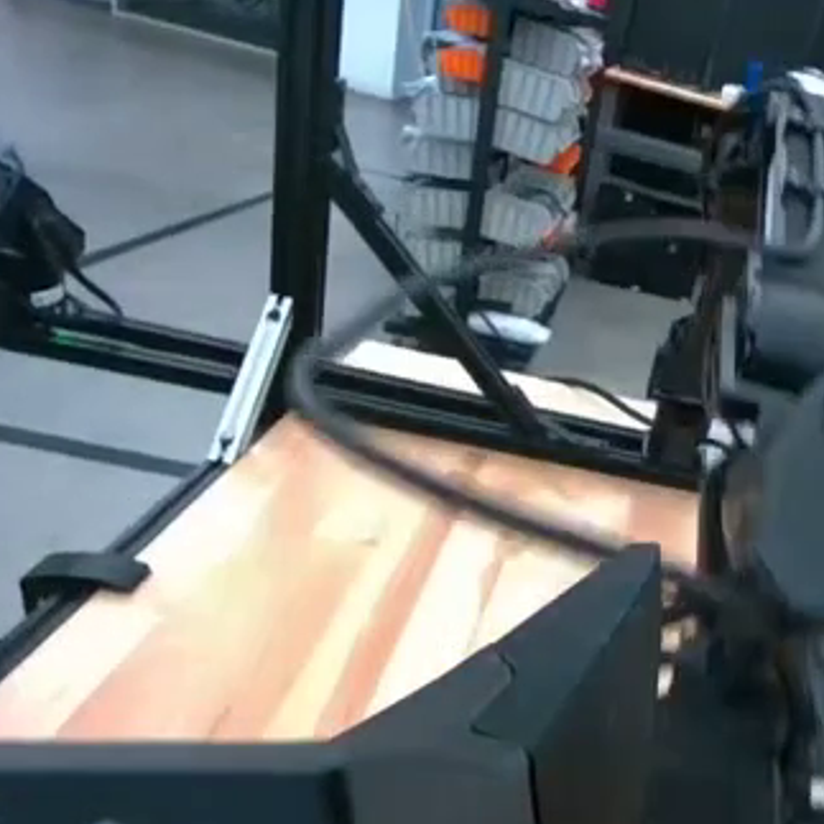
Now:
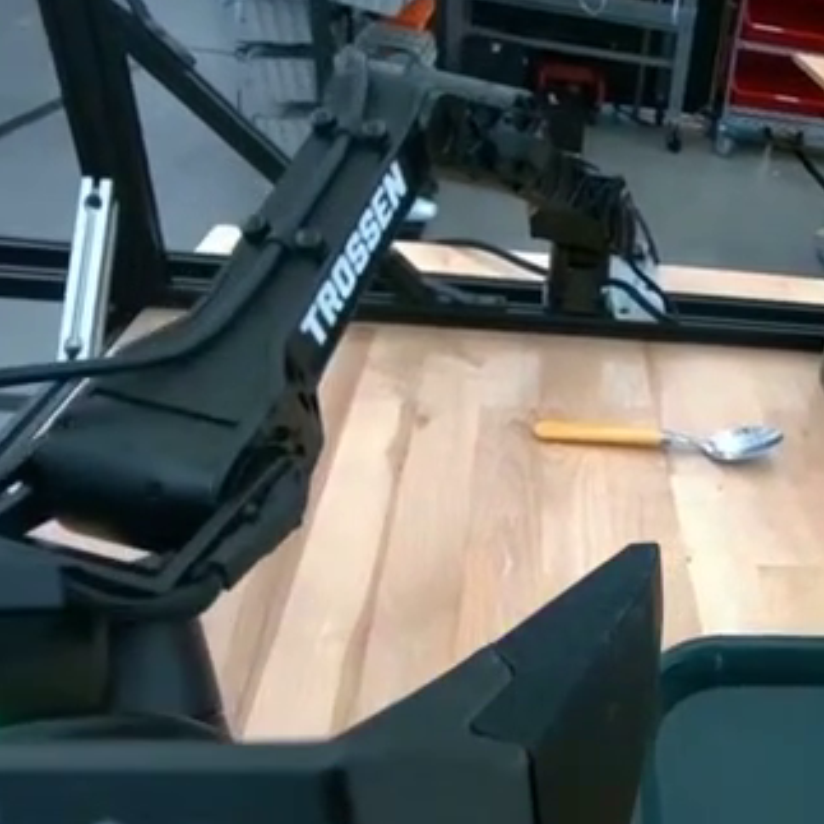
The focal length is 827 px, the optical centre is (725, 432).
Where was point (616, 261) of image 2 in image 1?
[716, 422]
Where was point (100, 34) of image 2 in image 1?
[315, 181]
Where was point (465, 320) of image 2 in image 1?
[568, 458]
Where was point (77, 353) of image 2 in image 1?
[229, 443]
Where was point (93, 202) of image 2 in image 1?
[273, 316]
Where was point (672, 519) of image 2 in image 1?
hidden
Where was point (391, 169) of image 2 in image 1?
moved
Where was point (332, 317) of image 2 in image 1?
moved
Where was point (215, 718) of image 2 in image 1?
out of view
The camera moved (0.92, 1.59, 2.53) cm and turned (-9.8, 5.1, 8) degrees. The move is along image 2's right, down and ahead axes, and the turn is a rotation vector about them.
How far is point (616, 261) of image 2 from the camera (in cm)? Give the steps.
In image 1: (716, 422)
Lens distortion: small
Corrected for the turn = (716, 422) rotated by (9.8, -5.1, -8) degrees = (630, 285)
Parallax in y = 285 - 261 = 24 px
Pixels from centre = 285 - 432 = -147 px
Depth = (focal length * move down - pixels from centre * move ahead) / parallax = (827 * 1.59 - (-147) * 2.53) / 24 = (1314.93 - (-371.91)) / 24 = 1686.84 / 24 = 70.3 cm
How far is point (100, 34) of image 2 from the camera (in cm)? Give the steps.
In image 1: (315, 181)
Lens distortion: too large to triangulate
Depth ~ 51.8 cm
